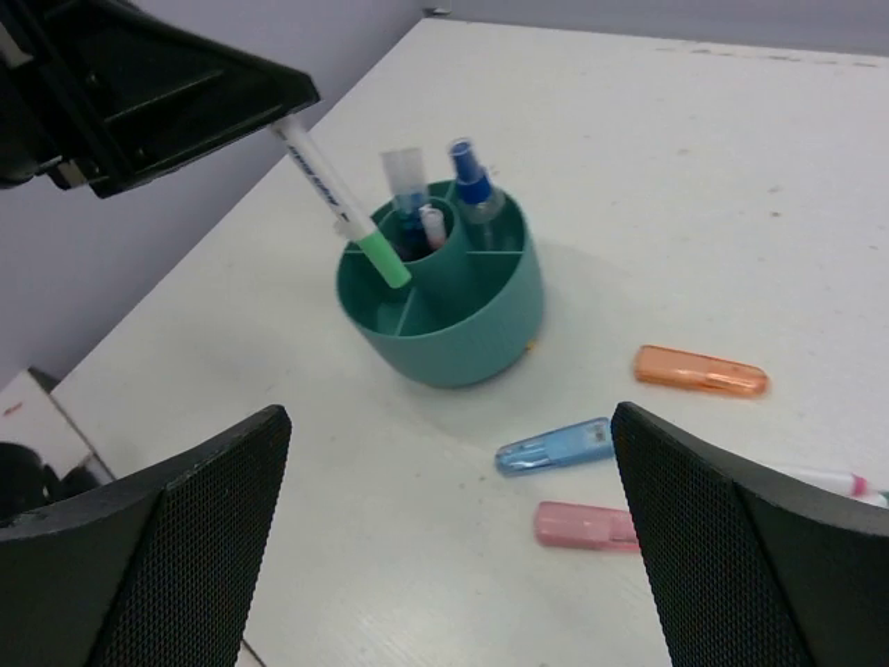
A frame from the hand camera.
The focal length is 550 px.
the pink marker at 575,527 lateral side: right
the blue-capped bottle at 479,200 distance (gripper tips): 0.247 m
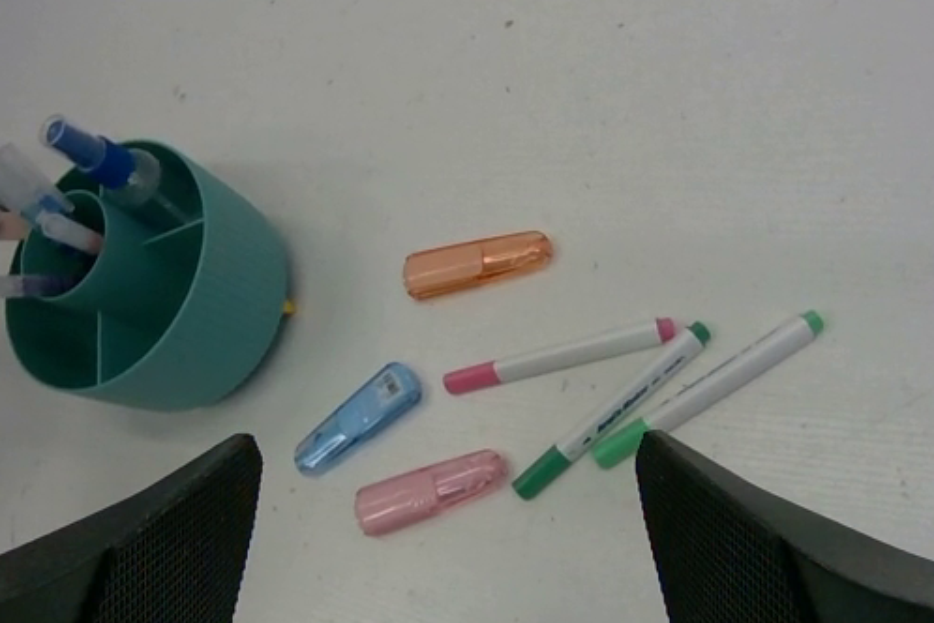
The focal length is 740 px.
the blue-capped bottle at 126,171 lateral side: left
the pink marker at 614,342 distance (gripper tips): 0.238 m
